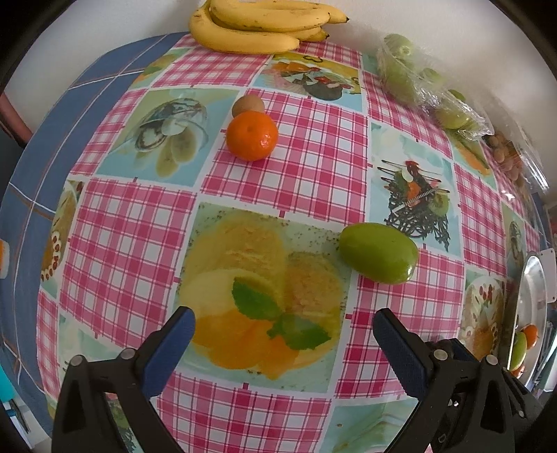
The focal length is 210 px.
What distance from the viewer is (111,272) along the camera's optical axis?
0.121m

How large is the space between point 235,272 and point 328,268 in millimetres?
61

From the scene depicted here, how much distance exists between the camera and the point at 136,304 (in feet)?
0.391

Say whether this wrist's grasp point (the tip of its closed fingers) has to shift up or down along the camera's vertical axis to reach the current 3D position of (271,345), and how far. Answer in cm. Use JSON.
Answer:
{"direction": "down", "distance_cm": 2.8}

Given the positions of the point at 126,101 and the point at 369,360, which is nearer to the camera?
the point at 369,360

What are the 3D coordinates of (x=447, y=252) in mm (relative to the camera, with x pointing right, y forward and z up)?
(153, 154, -7)

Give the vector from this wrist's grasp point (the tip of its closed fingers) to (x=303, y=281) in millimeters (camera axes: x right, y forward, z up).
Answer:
(14, 6, 11)

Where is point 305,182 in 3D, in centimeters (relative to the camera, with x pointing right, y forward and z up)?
(1.7, 15.2, 4.6)

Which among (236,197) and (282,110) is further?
(282,110)

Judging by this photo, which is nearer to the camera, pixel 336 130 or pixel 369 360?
pixel 369 360

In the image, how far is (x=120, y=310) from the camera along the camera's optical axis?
0.116 m

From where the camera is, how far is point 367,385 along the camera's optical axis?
0.123 metres

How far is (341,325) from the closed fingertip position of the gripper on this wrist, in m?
0.044

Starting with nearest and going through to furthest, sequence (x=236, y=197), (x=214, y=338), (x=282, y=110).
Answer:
(x=214, y=338), (x=236, y=197), (x=282, y=110)

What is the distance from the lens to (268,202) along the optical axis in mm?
145

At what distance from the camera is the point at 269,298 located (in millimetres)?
131

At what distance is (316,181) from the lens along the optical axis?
0.153 m

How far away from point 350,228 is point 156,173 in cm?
14.9

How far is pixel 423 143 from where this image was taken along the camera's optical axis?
7.02 inches

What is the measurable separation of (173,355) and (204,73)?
0.265m

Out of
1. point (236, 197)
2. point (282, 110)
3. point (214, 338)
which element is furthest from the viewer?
point (282, 110)

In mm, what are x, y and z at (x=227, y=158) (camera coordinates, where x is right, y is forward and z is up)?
(-41, 150, 65)

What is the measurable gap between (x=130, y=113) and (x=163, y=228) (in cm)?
15.2

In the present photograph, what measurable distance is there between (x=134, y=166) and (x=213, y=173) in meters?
0.076

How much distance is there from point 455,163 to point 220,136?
261mm

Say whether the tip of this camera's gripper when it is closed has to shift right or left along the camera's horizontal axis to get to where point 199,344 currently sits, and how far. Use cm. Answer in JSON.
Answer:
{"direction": "left", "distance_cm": 5.3}

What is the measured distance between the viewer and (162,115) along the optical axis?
154mm
